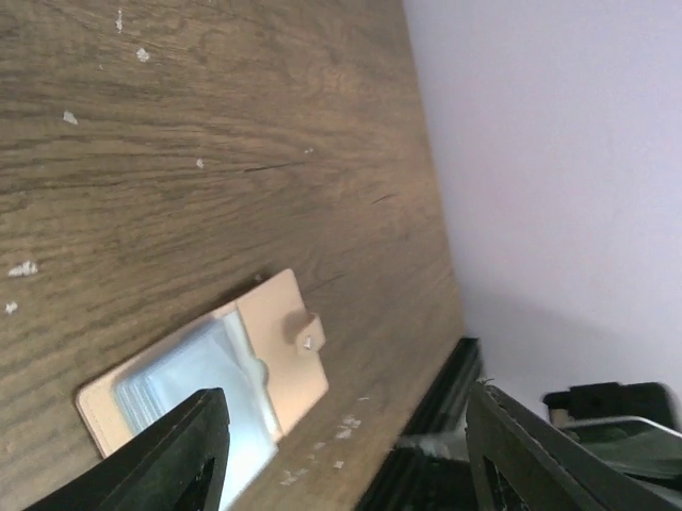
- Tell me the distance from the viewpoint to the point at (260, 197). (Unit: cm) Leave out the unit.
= 30.7
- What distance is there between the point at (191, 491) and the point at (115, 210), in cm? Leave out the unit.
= 17.5
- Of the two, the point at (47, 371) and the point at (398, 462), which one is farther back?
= point at (398, 462)
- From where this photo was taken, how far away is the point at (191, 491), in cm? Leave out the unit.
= 7.8
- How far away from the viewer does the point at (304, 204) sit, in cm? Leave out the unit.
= 35.2
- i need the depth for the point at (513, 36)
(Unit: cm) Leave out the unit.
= 60.2
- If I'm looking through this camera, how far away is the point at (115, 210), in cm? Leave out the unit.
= 21.2
